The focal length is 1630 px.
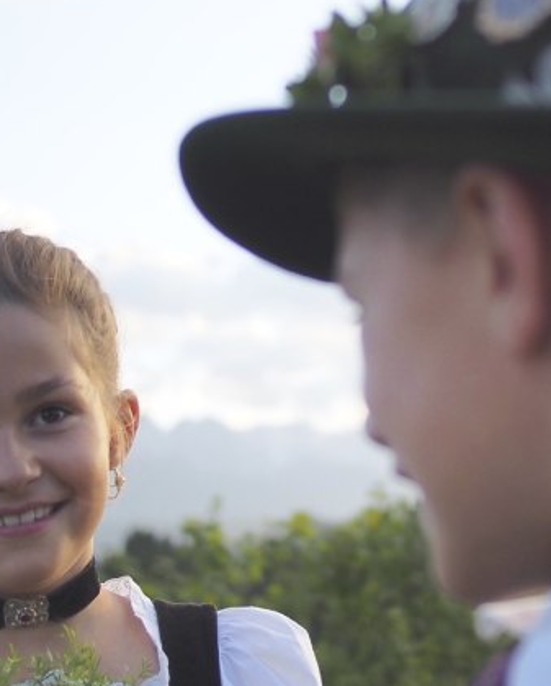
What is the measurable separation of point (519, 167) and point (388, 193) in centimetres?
19

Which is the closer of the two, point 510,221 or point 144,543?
point 510,221

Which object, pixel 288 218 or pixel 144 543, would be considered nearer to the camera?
pixel 288 218

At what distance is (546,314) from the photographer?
4.86 ft

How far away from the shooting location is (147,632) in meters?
3.47

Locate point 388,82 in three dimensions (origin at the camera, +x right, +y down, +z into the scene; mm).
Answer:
(116, -268, 1663)

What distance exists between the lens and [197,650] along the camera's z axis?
344 cm

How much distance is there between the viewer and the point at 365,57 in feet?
5.49

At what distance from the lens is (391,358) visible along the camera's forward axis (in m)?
1.63

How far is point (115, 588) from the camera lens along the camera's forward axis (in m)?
3.57

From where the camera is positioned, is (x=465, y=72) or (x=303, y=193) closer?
(x=465, y=72)

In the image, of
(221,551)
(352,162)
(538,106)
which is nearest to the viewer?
(538,106)

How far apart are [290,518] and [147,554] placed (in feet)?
2.21

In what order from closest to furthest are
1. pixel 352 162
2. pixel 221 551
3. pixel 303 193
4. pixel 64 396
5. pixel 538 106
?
1. pixel 538 106
2. pixel 352 162
3. pixel 303 193
4. pixel 64 396
5. pixel 221 551

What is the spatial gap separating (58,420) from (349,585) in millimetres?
4279

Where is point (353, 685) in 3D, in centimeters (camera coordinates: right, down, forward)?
(33, 143, 692)

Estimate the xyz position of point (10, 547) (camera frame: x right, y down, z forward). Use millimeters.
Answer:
(-525, 406, 3253)

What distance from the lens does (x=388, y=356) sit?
163cm

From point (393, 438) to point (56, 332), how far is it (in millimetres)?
1824

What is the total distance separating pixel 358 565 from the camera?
7.41m

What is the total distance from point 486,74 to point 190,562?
5.86 metres

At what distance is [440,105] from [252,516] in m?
6.92

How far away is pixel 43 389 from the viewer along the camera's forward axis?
130 inches
